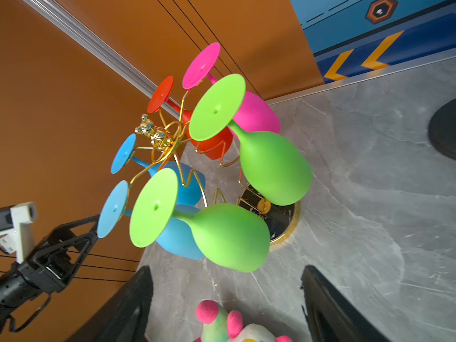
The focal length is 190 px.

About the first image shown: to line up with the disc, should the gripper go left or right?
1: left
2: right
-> 1
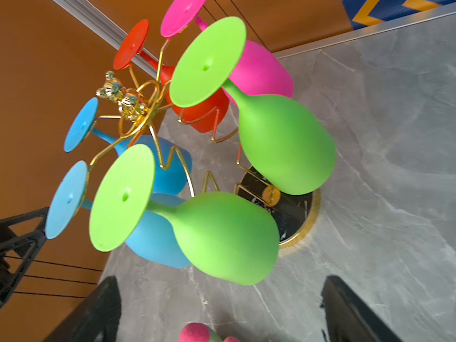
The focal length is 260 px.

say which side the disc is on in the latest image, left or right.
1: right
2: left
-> 2
